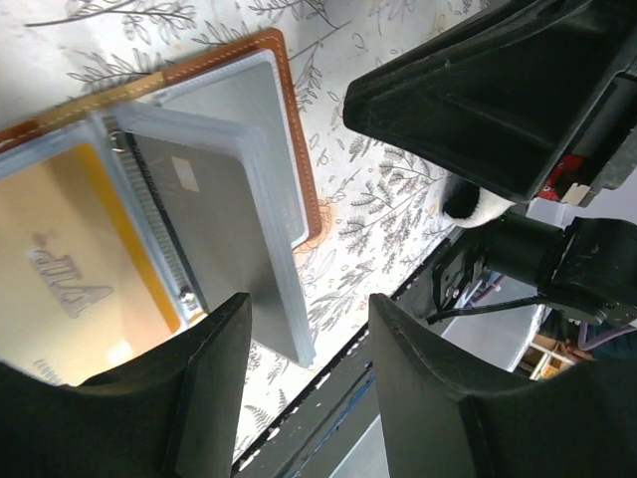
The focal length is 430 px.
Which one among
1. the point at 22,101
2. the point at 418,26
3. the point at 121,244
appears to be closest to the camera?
the point at 22,101

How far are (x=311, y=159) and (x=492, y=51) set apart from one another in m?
0.100

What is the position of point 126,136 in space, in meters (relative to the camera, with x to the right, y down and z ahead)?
(-0.064, -0.034, 0.143)

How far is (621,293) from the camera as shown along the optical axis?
332 mm

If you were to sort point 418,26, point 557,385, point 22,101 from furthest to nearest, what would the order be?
point 418,26 > point 22,101 > point 557,385

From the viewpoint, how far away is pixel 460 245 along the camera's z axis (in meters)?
0.395

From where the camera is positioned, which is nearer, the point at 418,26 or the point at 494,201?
the point at 418,26

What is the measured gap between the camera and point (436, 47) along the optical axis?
0.167 m

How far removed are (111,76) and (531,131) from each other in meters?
0.144

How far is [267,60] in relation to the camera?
7.02 inches

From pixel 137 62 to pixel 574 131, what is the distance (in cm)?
14.9

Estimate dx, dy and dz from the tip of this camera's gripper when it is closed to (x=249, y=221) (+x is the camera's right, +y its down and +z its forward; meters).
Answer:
(-0.018, -0.025, -0.025)

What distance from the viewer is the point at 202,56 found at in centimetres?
15.8

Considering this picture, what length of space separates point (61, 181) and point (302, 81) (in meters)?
0.112

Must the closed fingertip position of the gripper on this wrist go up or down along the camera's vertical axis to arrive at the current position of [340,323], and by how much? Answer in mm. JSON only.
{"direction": "down", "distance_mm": 39}

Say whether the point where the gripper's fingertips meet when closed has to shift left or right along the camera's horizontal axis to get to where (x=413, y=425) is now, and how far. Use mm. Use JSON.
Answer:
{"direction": "right", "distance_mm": 20}

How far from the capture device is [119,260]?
15.0 cm

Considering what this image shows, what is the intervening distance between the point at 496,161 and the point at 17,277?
0.168 metres

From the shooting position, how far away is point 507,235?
1.346 ft

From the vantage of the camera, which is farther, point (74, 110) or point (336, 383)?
point (336, 383)

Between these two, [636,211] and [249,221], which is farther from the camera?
[636,211]

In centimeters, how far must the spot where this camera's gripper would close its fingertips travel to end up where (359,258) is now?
14.2

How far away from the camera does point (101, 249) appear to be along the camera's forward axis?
143 mm

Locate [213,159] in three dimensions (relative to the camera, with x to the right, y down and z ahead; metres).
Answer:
(-0.029, -0.022, 0.119)

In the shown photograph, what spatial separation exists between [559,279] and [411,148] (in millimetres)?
267

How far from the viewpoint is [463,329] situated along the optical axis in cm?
49.5

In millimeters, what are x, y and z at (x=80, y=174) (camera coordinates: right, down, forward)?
(-75, -20, 134)
